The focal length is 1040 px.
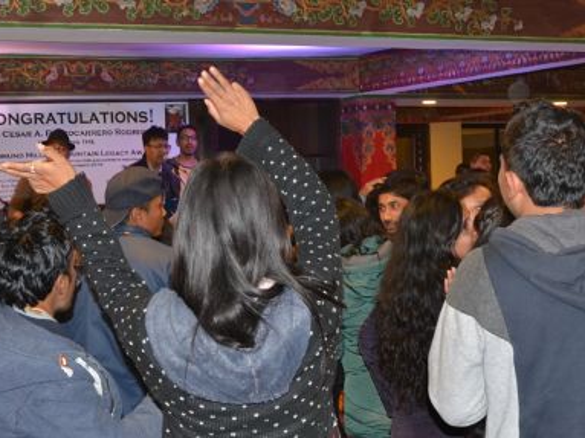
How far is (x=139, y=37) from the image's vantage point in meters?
5.71

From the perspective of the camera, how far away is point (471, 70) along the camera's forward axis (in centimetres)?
904

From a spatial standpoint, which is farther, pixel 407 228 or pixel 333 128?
pixel 333 128

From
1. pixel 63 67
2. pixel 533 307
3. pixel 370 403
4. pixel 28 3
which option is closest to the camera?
pixel 533 307

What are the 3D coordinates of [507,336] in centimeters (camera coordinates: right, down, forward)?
(39, 22, 192)

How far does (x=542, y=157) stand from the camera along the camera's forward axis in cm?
195

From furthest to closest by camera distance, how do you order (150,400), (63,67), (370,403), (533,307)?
(63,67) → (370,403) → (150,400) → (533,307)

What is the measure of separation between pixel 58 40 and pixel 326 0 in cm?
155

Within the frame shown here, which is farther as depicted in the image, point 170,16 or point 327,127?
point 327,127

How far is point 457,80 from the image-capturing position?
948 centimetres

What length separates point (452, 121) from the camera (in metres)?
15.2

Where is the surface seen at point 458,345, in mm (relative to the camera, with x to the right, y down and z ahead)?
(309, 235, 1945)

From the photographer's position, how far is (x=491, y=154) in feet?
55.6

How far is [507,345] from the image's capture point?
1.93 metres

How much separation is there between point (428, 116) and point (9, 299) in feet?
40.8

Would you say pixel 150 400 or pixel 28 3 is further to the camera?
pixel 28 3

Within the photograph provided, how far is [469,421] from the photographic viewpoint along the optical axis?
6.62ft

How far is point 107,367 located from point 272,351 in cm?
105

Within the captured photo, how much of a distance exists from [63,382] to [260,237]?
24.5 inches

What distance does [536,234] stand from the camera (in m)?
1.92

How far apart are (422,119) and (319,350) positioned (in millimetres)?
12768

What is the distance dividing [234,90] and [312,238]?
0.98ft

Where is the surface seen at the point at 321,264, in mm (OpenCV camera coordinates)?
(52, 82, 1867)
